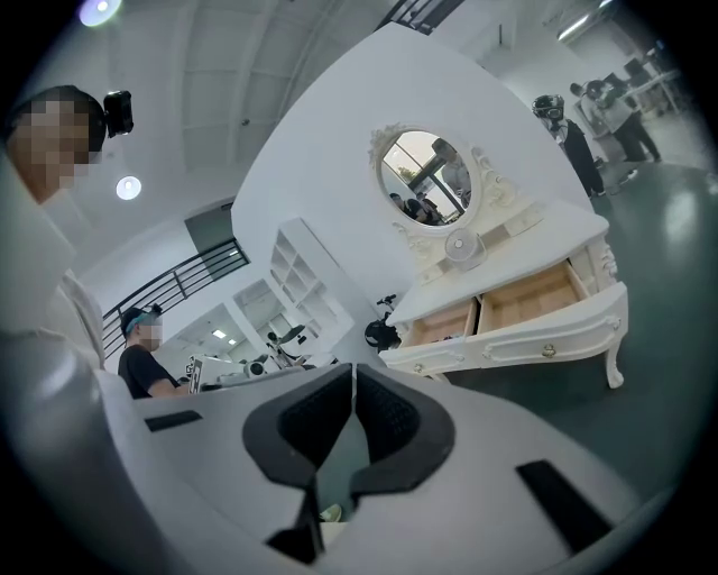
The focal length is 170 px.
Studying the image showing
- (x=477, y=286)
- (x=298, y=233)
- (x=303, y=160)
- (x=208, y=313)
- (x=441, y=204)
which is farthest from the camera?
(x=208, y=313)

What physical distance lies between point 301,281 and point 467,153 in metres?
1.820

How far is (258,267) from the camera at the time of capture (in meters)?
3.091

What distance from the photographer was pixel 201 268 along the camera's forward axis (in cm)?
293.7

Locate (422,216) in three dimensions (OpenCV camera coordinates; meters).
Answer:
(0.390, -0.411, 0.931)

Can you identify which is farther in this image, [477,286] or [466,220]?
[466,220]

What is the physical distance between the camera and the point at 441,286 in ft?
2.536

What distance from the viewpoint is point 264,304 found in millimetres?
3756

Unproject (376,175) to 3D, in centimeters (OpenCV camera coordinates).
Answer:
(11.7, -65.6, 90.9)

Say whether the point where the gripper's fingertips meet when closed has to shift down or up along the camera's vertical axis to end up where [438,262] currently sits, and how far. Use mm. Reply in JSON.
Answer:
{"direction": "up", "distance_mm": 178}

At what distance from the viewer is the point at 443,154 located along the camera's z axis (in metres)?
0.673

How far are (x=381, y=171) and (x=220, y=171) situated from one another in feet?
15.930

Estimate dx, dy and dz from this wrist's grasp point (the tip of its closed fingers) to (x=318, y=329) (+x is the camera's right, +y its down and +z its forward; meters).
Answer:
(-0.501, 0.528, 2.046)

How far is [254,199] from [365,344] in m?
2.345

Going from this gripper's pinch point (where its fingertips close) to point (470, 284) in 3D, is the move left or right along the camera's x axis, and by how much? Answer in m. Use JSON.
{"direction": "right", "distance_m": 0.436}

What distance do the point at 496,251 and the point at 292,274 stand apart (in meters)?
1.852

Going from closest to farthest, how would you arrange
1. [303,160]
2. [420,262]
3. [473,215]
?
[473,215] < [420,262] < [303,160]

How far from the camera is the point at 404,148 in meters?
0.764

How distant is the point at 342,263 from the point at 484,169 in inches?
49.97

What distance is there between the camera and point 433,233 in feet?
2.969

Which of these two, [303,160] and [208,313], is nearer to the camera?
[303,160]

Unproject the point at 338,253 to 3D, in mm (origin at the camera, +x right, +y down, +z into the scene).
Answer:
(-172, -297, 1544)

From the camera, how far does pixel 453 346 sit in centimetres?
44.2

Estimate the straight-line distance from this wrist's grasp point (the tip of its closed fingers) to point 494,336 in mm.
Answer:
430

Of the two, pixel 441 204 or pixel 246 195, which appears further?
pixel 246 195

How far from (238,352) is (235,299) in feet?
6.363

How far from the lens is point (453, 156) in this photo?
648 mm
